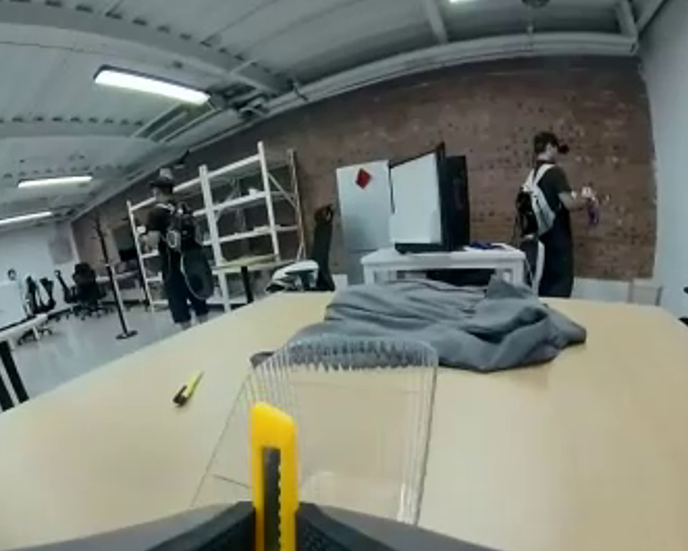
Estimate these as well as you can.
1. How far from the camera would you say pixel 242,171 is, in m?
About 4.14 m
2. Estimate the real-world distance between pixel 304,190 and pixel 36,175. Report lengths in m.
About 4.72 m
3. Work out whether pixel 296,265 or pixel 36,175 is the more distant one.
Pixel 36,175
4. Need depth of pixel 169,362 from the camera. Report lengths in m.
About 0.47 m
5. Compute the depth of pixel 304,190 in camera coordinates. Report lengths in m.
About 4.34 m
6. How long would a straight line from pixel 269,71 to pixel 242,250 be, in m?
About 2.50 m
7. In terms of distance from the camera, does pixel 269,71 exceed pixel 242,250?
No
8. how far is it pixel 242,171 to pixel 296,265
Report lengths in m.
About 1.97 m
